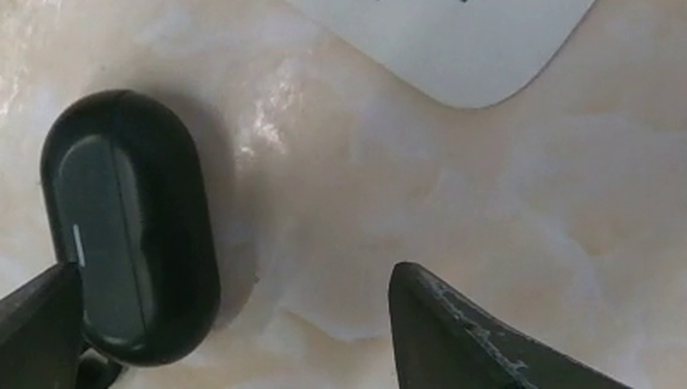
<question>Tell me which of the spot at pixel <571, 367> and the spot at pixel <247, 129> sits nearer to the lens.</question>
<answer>The spot at pixel <571, 367>.</answer>
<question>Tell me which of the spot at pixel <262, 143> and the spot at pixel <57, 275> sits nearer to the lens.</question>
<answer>The spot at pixel <57, 275>.</answer>
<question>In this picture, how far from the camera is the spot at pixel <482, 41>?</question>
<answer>16.3 centimeters.</answer>
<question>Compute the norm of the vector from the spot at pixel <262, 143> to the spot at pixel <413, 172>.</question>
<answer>3.6 centimeters.</answer>
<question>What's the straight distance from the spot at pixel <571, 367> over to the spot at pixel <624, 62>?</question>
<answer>8.4 centimeters.</answer>
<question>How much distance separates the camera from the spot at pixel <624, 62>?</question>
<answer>16.0 centimeters.</answer>
